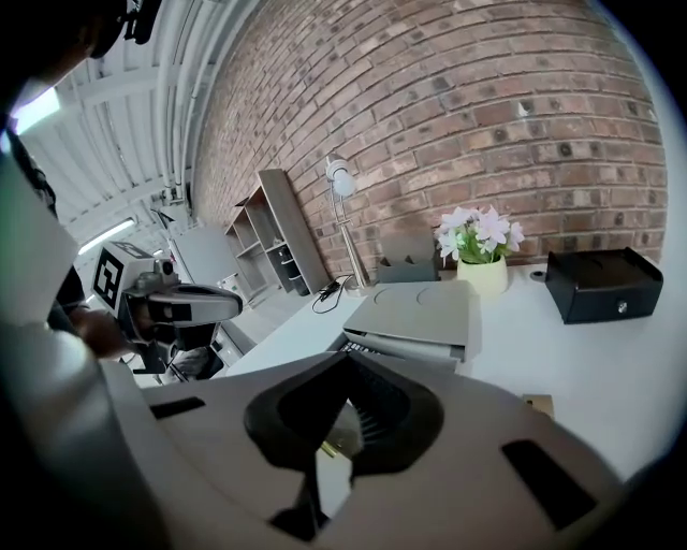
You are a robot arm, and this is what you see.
Question: Is the spot at (488,221) farther from the camera than the spot at (216,302)?
Answer: yep

Question: How far is it from the spot at (488,221) over to the spot at (478,345)?
Answer: about 22.8 cm

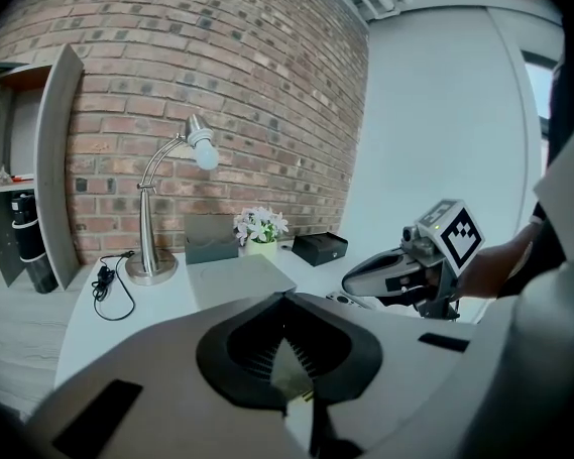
Question: Is the spot at (381,146) farther from the camera than the spot at (189,217)?
Answer: yep

Question: How far is it from the spot at (346,223) over to the spot at (381,146)?
Answer: about 58.7 cm

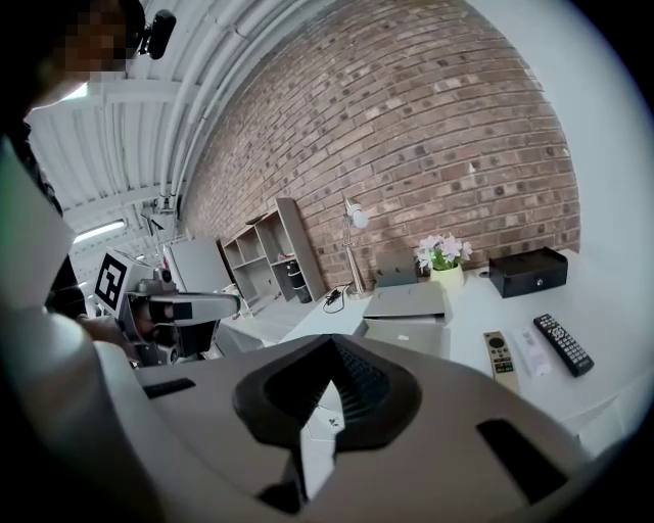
Question: Is the spot at (239,160) farther from the camera than the spot at (299,169)?
Answer: yep

Question: How far is it from the spot at (217,171) over to the spot at (239,160)?
Answer: about 47.8 cm

